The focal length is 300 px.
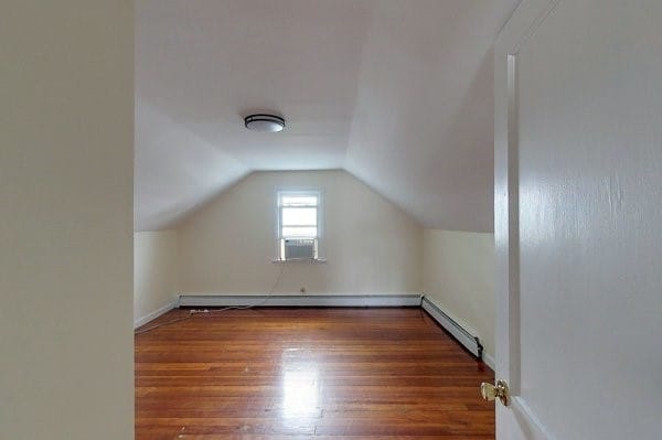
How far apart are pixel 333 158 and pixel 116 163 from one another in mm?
3032

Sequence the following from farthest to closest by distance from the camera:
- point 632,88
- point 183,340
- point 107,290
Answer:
1. point 183,340
2. point 107,290
3. point 632,88

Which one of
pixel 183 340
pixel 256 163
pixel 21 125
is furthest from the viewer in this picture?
pixel 256 163

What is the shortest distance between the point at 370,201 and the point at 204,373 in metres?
3.00

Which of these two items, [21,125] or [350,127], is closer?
[21,125]

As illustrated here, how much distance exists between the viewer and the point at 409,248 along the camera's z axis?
442 centimetres

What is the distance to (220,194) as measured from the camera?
14.5 ft

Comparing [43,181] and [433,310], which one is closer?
[43,181]

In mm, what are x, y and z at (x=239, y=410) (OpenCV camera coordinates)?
(-601, 1261, 1967)

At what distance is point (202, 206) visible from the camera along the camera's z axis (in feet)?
14.4

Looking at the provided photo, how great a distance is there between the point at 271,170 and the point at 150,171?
1.99 metres

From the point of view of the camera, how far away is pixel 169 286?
169 inches

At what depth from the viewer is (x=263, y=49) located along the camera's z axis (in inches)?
53.3

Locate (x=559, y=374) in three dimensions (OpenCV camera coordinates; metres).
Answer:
(0.43, 0.29, 0.55)

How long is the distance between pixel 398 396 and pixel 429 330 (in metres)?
1.46

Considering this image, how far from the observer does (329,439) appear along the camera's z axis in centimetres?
170

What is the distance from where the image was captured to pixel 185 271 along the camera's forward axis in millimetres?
4473

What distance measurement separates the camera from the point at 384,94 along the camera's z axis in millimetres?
1651

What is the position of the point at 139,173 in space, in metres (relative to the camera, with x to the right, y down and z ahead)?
(-1.58, -0.38, 2.46)

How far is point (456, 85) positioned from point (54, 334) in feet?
4.73

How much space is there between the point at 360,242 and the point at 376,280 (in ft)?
2.03

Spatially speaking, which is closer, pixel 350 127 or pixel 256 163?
pixel 350 127

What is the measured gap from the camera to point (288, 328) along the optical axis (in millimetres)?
3527
